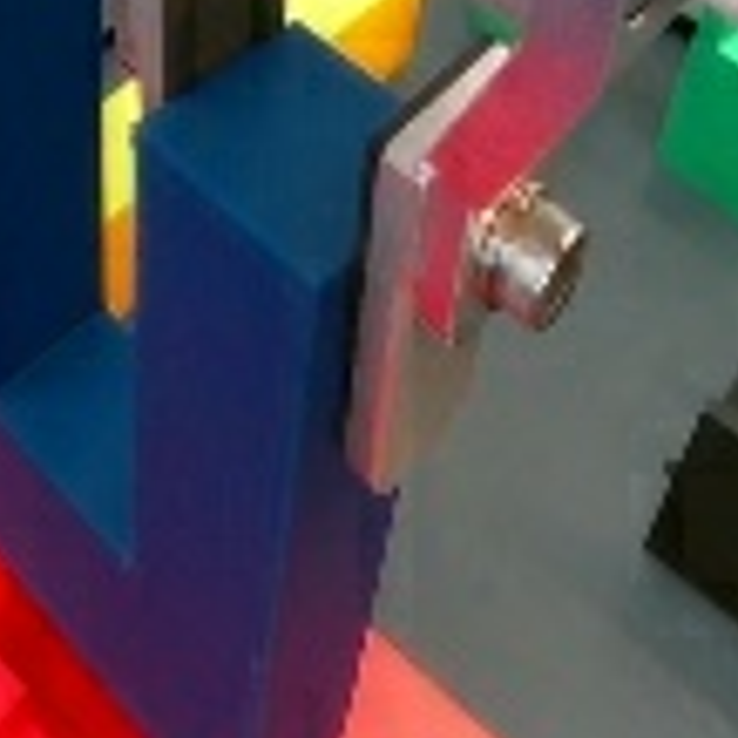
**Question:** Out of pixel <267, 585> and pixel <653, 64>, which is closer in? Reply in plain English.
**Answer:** Pixel <267, 585>, by the look of it.

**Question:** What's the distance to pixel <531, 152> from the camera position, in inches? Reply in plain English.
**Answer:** It's 4.4 inches away.

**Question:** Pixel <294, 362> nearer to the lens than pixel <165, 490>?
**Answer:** yes

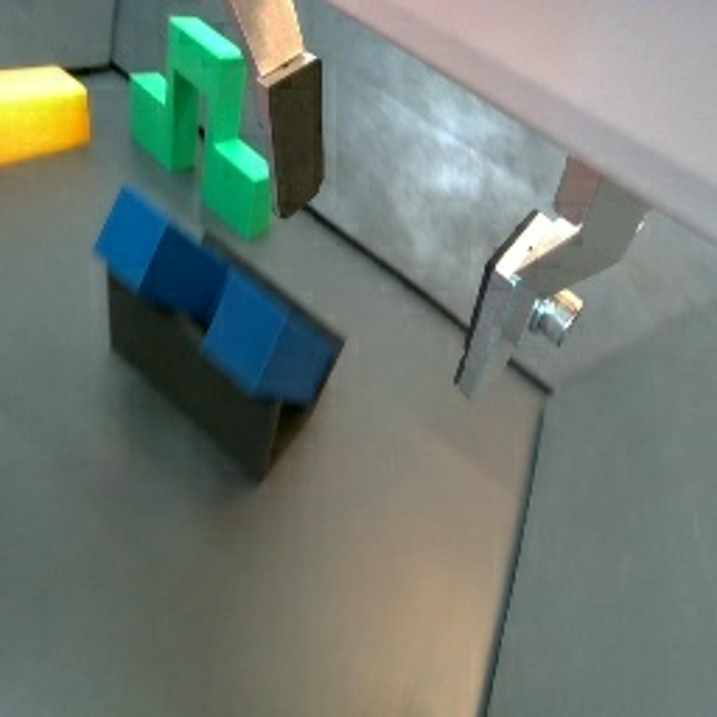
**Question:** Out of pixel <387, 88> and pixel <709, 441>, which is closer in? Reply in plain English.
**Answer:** Pixel <709, 441>, by the look of it.

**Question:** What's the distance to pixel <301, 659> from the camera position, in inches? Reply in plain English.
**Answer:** It's 8.1 inches away.

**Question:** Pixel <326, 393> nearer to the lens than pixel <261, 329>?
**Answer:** no

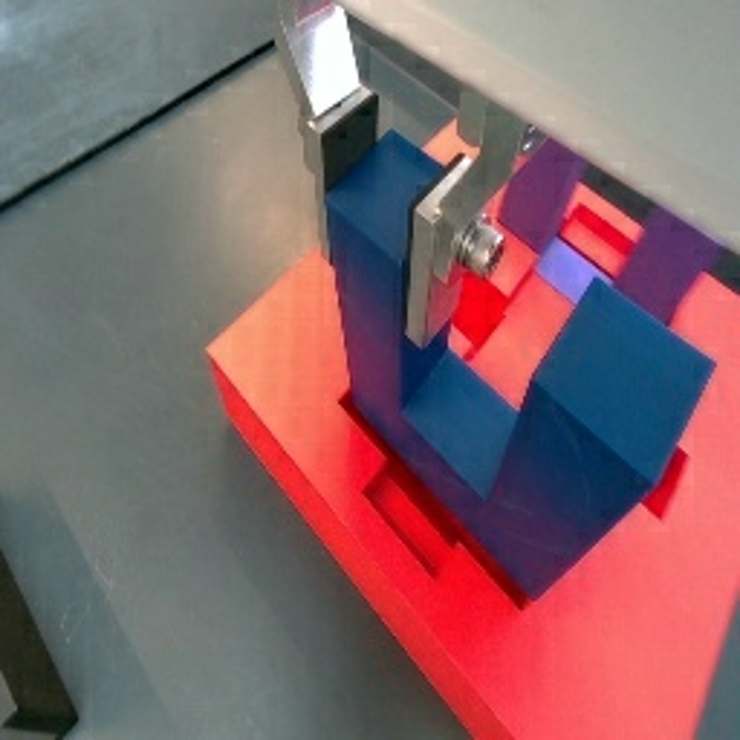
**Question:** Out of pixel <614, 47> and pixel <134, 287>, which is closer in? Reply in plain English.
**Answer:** Pixel <614, 47>, by the look of it.

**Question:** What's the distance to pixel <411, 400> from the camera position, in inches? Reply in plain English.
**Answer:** It's 7.2 inches away.

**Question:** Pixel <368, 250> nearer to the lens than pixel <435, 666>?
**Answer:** yes

